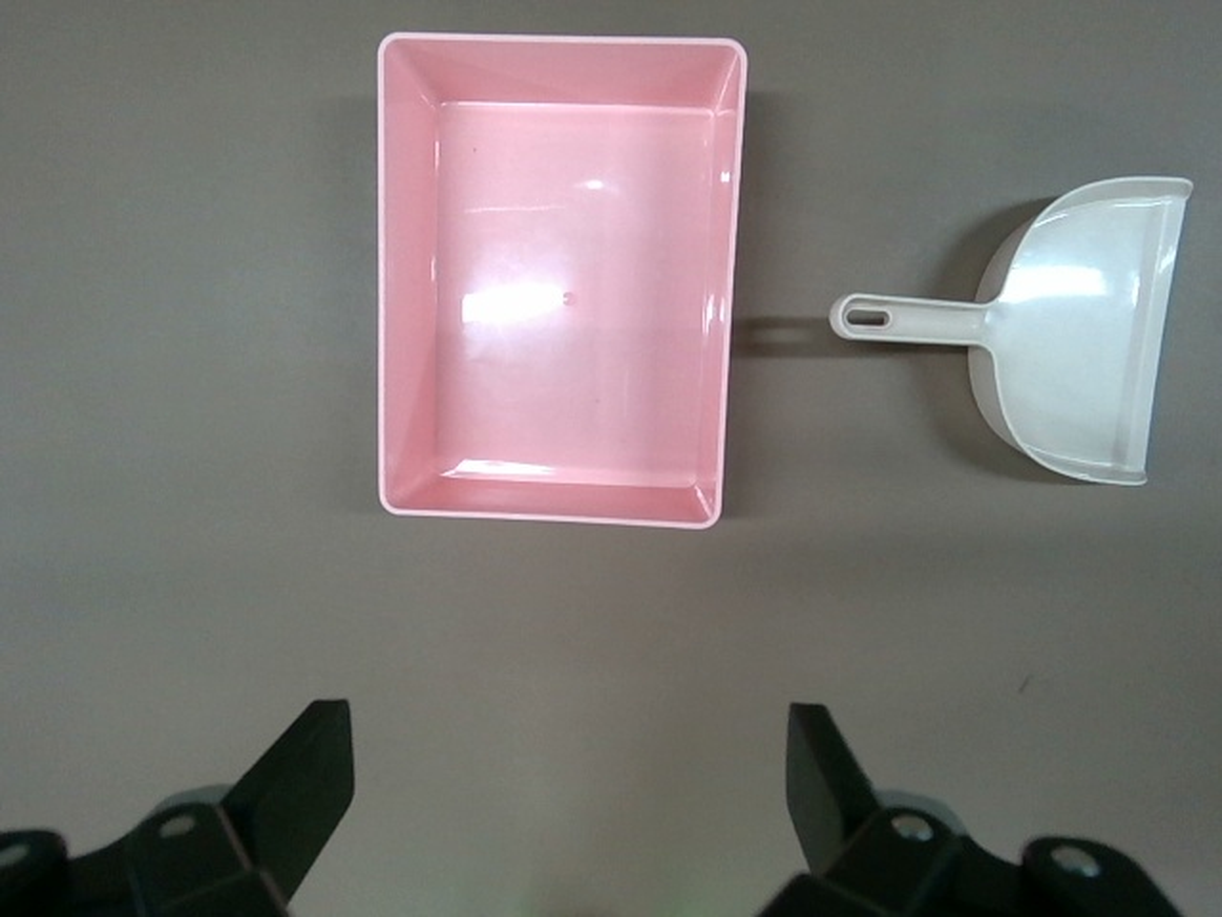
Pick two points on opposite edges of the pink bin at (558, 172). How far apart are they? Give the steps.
True span ~ 32.4 cm
Edges: (554, 518), (562, 39)
Span in the image = sqrt((562 - 554)**2 + (518 - 39)**2) = 479 px
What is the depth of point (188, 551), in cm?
63.0
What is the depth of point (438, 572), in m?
0.627
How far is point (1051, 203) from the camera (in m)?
0.575
